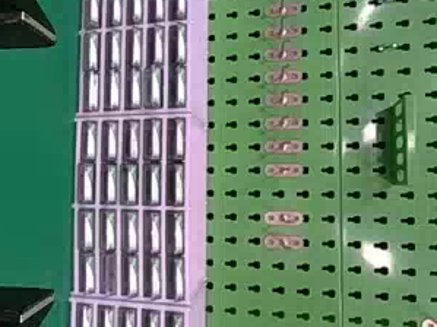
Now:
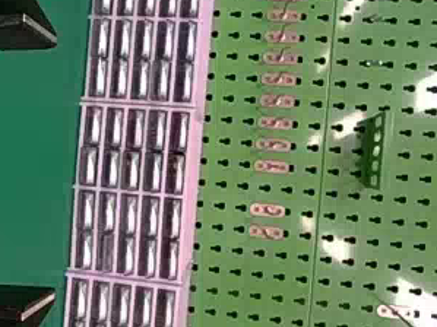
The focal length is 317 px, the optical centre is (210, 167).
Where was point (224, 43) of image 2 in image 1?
[222, 45]
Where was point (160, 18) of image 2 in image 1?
[148, 24]
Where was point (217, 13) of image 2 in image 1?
[212, 17]
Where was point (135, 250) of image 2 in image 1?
[138, 270]
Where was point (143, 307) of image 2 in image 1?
out of view
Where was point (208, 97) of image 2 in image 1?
[210, 102]
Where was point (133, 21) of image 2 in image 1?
[122, 30]
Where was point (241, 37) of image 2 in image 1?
[240, 37]
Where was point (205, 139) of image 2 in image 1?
[210, 147]
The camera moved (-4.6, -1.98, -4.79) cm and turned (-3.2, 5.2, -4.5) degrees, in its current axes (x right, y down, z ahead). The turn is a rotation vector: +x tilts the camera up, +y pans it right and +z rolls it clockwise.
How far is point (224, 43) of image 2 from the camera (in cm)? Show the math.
In image 1: (222, 45)
Lens distortion: small
Without the rotation = (222, 45) rotated by (3.2, -5.2, 4.5) degrees = (204, 25)
Parallax in x = 204 - 224 = -20 px
Pixels from centre = 204 - 210 = -6 px
Depth = (focal length · move right - pixels from centre · move ahead) / parallax = (317 · (-4.6) - (-6) · (-4.79)) / (-20) = (-1458.2 - 28.74) / (-20) = -1486.94 / (-20) = 74.3 cm
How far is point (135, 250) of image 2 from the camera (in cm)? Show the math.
In image 1: (138, 270)
Lens distortion: small
Without the rotation = (138, 270) rotated by (3.2, -5.2, 4.5) degrees = (101, 246)
Parallax in x = 101 - 135 = -34 px
Pixels from centre = 101 - 210 = -109 px
Depth = (focal length · move right - pixels from centre · move ahead) / parallax = (317 · (-4.6) - (-109) · (-4.79)) / (-34) = (-1458.2 - 522.11) / (-34) = -1980.31 / (-34) = 58.2 cm
